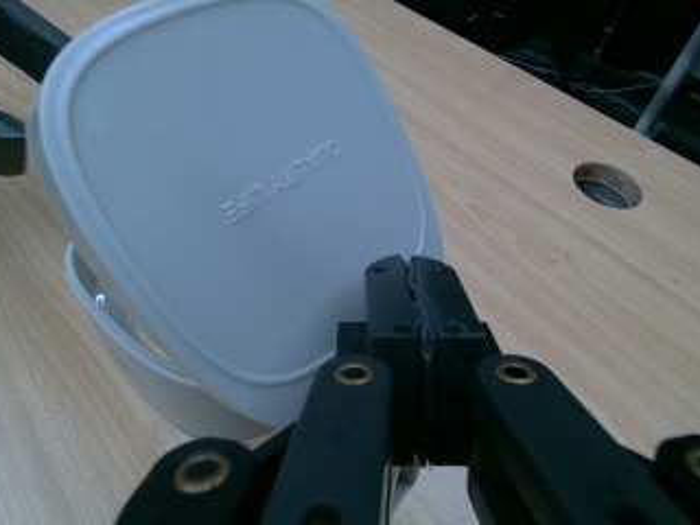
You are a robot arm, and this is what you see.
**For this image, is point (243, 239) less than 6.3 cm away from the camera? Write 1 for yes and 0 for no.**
0

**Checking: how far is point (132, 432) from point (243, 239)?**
The distance is about 14.7 cm.

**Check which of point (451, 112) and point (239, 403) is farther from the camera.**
Point (451, 112) sits farther back.

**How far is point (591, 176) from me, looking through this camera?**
Close to 34.7 cm.

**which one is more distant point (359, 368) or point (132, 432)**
The more distant is point (132, 432).

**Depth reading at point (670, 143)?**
155.9 cm or so.

